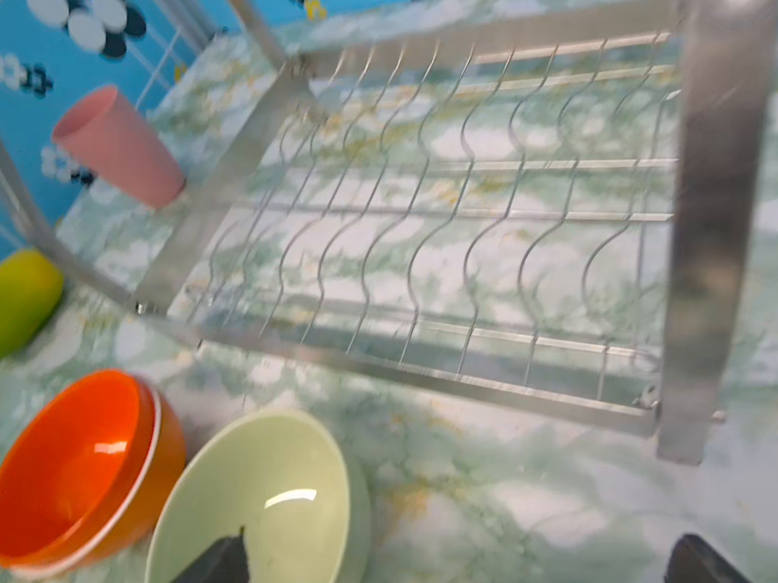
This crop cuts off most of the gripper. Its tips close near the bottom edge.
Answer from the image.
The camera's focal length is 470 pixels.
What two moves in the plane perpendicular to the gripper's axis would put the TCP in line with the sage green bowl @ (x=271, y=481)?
Shift 10.5 cm to the left and 13.1 cm down.

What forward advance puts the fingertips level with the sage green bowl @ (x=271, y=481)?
Roughly 14.2 cm.

